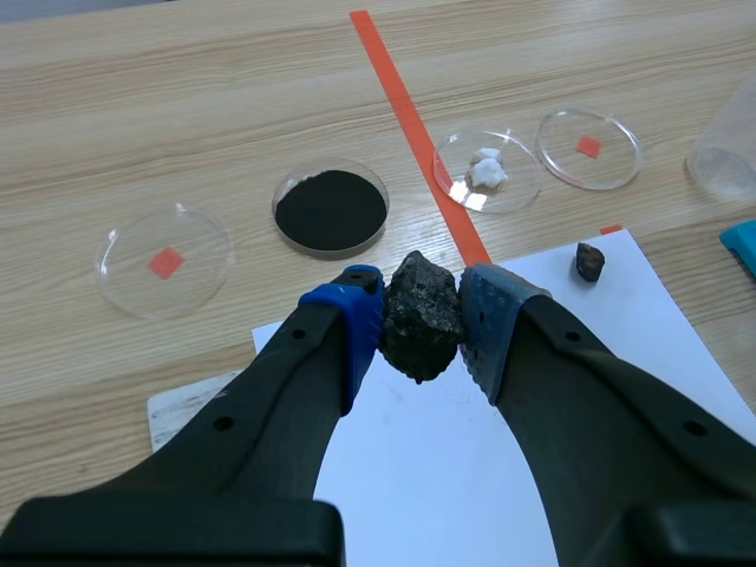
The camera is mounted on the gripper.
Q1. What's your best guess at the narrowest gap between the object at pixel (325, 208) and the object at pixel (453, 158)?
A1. ~0.044 m

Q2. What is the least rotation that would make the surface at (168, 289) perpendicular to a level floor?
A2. ~89°

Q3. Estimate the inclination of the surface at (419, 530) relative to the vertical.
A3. ~89°

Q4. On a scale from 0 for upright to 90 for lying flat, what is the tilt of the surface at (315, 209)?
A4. ~88°

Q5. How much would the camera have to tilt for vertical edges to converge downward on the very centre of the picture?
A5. ~29°

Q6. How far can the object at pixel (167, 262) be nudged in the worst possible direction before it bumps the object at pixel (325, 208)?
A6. ~0.033 m

